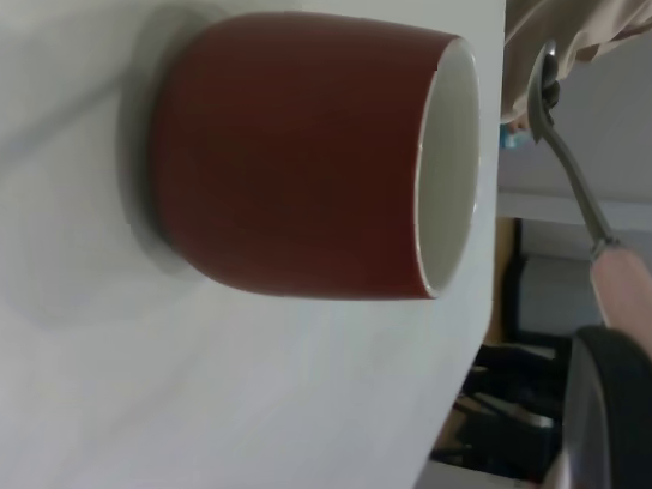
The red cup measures 11.4 cm across.
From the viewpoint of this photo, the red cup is 20.3 cm away.
